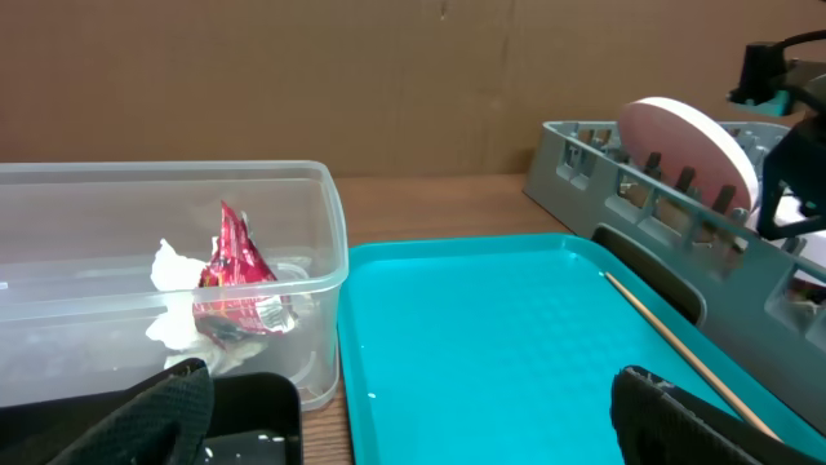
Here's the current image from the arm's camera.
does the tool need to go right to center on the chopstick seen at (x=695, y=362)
Yes.
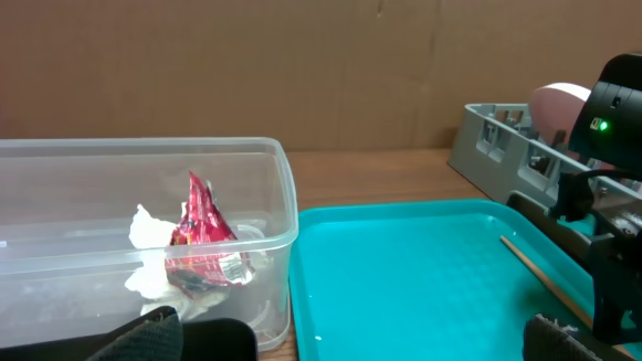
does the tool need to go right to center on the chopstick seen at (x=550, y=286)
Yes.
